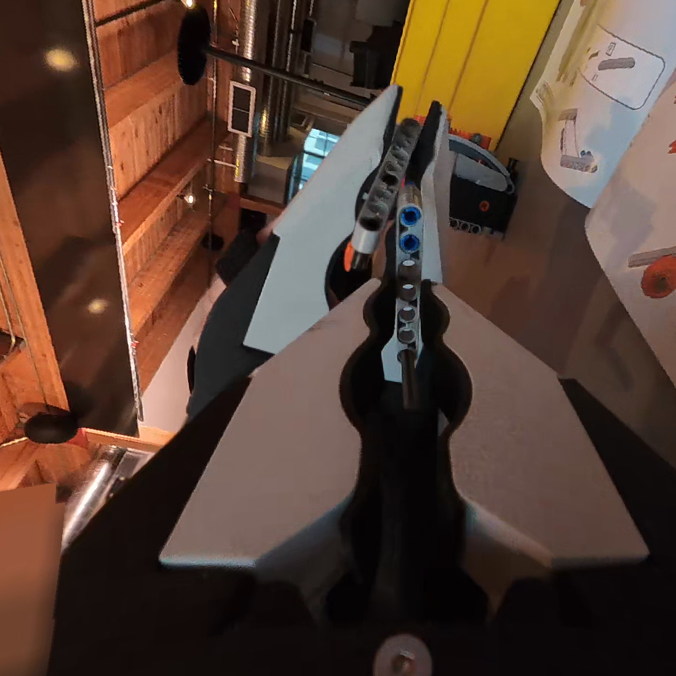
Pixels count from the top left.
Please compute the straight-line distance between the black axle at (410,383) and the grey holed beam at (406,294). 27 mm
Camera distance of the point at (61,163)? 3305 mm
Now determine: the point at (1,61) or the black axle at (410,383), which is farther from the camera? the point at (1,61)
is the grey holed beam at (406,294) behind the point at (504,11) depth-wise no
